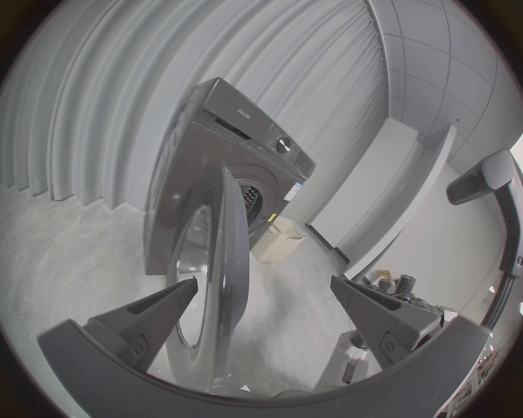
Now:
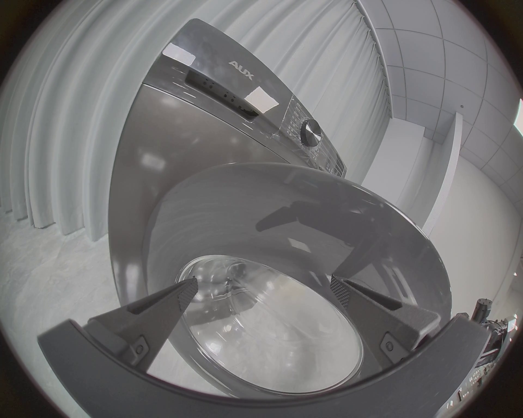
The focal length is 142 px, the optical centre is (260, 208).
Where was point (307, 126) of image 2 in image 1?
[281, 141]
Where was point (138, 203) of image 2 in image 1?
[183, 181]
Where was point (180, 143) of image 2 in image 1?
[209, 152]
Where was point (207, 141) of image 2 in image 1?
[223, 151]
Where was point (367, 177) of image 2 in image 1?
[355, 169]
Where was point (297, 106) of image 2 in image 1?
[275, 129]
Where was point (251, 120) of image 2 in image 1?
[246, 140]
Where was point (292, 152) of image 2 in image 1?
[270, 156]
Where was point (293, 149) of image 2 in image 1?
[271, 155]
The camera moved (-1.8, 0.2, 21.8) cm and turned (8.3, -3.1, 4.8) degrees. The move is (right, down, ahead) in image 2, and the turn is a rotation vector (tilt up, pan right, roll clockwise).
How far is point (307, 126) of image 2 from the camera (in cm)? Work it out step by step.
Match in image 1: (281, 141)
Lens distortion: too large to triangulate
Depth: about 25.5 cm
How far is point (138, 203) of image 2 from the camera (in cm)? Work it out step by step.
Match in image 1: (183, 181)
Lens distortion: too large to triangulate
Depth: about 17.5 cm
